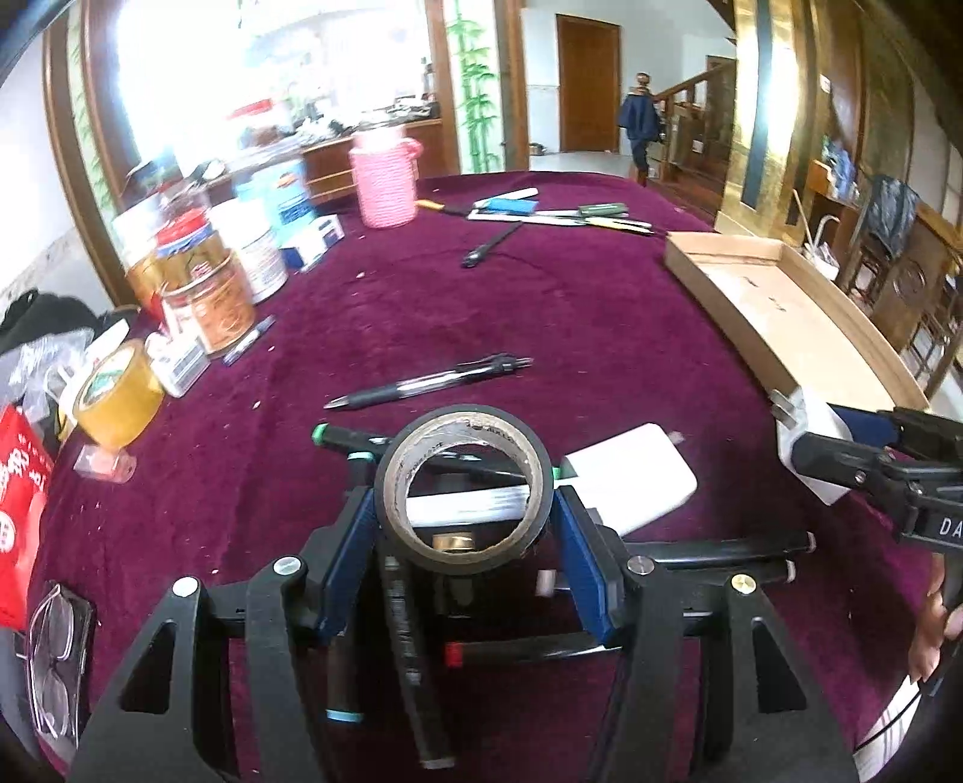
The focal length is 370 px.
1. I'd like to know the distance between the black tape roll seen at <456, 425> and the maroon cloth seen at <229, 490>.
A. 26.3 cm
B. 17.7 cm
B. 17.7 cm
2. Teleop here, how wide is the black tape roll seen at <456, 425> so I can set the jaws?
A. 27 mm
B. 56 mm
B. 56 mm
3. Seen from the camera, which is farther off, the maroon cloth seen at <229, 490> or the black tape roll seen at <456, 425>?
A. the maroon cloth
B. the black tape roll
A. the maroon cloth
